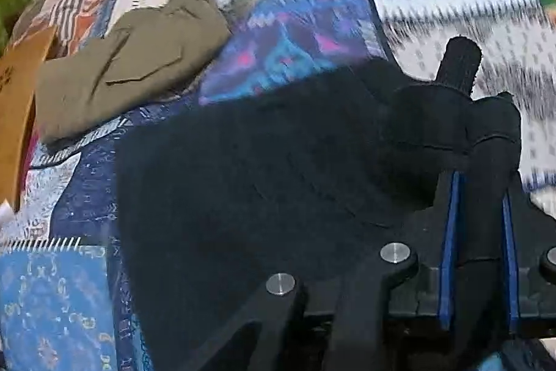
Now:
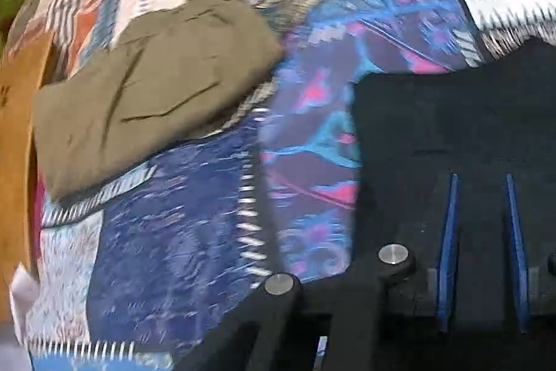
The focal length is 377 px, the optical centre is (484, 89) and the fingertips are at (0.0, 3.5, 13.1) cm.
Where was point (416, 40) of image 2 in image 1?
[327, 27]
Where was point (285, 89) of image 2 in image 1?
[224, 57]
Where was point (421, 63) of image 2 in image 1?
[328, 44]
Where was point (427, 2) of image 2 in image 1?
[342, 0]
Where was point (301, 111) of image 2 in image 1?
[231, 72]
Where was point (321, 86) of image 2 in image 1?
[249, 55]
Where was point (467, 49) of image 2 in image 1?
[367, 35]
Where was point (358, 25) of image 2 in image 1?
[284, 15]
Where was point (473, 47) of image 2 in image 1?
[373, 34]
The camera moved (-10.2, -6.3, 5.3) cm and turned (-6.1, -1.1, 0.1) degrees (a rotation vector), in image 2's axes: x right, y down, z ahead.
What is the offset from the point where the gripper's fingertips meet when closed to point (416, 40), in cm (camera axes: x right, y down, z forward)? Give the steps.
Same point in image 1: (327, 27)
Lens distortion: too large to triangulate
Depth by eye ≈ 31.3 cm
Right of the camera = (x - centre x) × depth / focal length = (416 - 484) × 31.3 / 377 = -5.6 cm
Down from the camera = (y - centre y) × depth / focal length = (40 - 89) × 31.3 / 377 = -4.1 cm
From the fingertips = (right, down, depth) - fingertips = (-5.6, -4.1, 31.3) - (0.0, 3.5, 13.1) = (-5.6, -7.6, 18.2) cm
Would the fingertips close on that exact spot? no
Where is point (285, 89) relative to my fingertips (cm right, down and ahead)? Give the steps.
Same point in image 1: (224, 57)
Lens distortion: too large to triangulate
Depth by eye ≈ 25.6 cm
Right of the camera ≈ -15.0 cm
Down from the camera ≈ 0.0 cm
From the fingertips = (right, down, depth) - fingertips = (-15.0, 0.0, 25.6) - (0.0, 3.5, 13.1) = (-15.0, -3.5, 12.5) cm
Would the fingertips close on that exact spot? no
